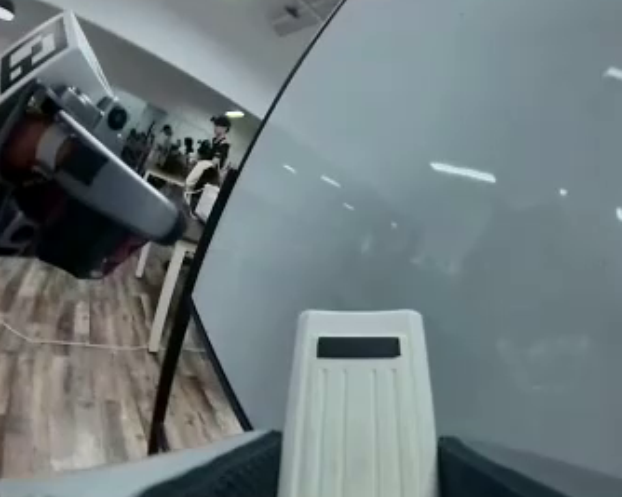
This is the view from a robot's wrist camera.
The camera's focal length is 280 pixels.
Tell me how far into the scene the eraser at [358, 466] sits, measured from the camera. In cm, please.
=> 7.1 centimetres
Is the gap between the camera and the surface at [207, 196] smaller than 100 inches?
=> yes
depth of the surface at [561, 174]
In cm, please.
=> 15.8 centimetres
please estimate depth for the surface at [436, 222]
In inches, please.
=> 8.9 inches
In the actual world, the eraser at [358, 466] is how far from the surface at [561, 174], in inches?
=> 9.0 inches
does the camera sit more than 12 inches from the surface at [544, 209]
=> no
